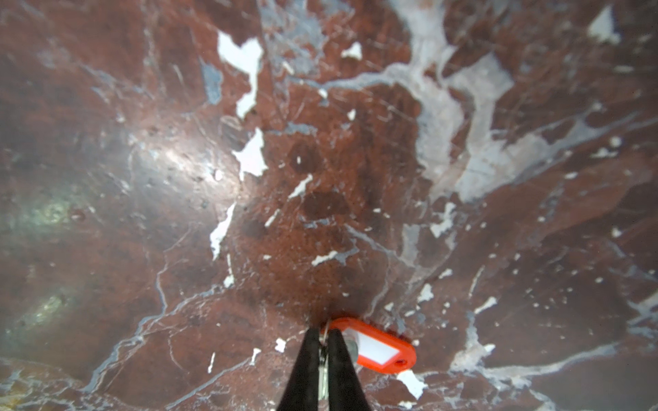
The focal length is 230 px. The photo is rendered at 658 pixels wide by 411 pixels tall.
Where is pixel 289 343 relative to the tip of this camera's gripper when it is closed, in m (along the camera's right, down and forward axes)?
(-0.013, 0.008, 0.012)

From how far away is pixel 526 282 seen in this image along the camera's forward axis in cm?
9.3

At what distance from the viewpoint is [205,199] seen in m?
0.074

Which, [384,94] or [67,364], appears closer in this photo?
[384,94]

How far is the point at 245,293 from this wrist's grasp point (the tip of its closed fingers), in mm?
34

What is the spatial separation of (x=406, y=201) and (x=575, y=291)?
0.286 feet

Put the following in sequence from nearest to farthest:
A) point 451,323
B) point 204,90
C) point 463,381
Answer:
1. point 204,90
2. point 451,323
3. point 463,381

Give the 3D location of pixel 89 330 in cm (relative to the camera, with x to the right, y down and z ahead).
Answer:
(-10.0, 5.0, 10.0)

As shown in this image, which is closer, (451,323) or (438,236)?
(438,236)

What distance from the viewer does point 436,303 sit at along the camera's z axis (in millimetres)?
97

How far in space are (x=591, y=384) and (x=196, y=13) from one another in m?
0.233

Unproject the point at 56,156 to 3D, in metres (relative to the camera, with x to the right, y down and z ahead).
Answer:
(-0.077, -0.014, 0.067)

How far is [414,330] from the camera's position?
0.341ft

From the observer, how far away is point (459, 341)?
0.108 m

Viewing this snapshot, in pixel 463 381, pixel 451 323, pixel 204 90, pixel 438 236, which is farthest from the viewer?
pixel 463 381

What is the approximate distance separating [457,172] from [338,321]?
0.071 m

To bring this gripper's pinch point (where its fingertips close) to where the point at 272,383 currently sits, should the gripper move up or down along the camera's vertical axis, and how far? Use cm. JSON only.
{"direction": "down", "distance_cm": 3.4}

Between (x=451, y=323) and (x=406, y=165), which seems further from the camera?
(x=451, y=323)

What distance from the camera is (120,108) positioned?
0.062 meters

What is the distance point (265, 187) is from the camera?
73 mm

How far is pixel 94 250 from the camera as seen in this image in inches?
3.23

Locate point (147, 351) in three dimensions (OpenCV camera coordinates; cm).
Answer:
(-8.0, 6.2, 10.6)

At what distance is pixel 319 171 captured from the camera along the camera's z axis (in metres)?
0.071

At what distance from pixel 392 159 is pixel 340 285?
5.0 centimetres

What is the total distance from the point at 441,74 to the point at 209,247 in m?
0.087

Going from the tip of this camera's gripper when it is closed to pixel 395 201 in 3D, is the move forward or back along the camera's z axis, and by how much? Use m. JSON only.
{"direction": "back", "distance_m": 0.018}

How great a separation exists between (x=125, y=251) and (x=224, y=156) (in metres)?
0.052
